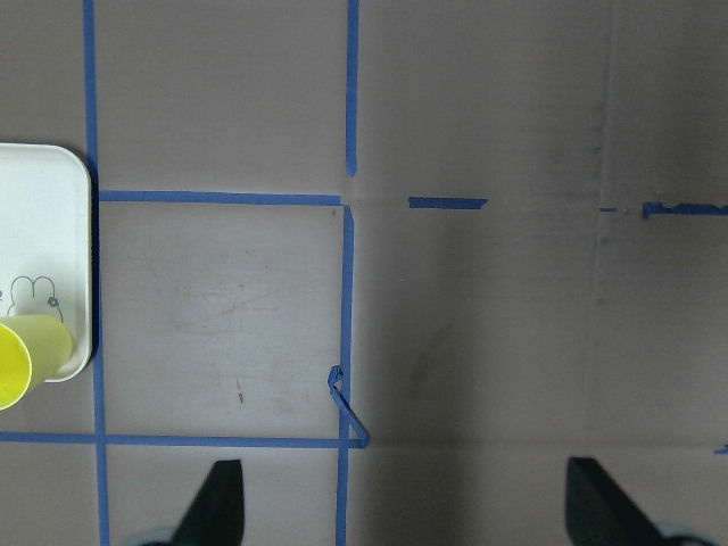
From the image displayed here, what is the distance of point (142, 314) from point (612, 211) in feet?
1.509

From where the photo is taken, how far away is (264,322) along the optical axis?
50.8 cm

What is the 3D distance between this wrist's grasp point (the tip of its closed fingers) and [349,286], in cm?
34.9

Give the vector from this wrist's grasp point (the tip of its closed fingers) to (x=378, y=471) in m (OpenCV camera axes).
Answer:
(-0.003, 0.141, 0.366)

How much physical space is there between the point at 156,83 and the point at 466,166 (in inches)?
11.65

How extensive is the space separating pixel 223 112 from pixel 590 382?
438 millimetres

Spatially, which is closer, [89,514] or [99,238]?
[99,238]

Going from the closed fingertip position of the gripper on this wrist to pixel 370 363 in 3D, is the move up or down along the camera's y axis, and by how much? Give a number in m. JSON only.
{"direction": "down", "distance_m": 0.030}

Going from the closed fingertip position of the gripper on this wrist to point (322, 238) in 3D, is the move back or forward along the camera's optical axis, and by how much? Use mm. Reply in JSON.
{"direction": "forward", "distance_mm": 339}

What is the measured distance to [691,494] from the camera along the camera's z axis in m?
0.535

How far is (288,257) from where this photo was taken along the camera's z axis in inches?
19.72

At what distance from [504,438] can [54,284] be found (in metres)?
0.460

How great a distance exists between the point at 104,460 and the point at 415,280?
35.6 centimetres

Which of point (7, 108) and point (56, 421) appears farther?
point (56, 421)

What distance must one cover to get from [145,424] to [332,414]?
185 millimetres

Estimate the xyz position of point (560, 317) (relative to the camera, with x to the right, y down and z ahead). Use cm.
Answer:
(18.6, 4.4, 51.2)

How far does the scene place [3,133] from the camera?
0.484m

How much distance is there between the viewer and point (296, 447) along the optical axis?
0.522m

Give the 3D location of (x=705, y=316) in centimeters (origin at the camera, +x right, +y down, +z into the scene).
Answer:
(33.0, 4.4, 51.4)

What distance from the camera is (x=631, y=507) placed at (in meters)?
0.118

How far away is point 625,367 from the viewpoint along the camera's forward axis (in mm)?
519

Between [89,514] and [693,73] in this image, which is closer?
[693,73]

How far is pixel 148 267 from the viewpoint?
500 millimetres

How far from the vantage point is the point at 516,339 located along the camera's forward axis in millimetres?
513

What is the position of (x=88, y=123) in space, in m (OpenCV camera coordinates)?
(-0.259, -0.137, 0.484)
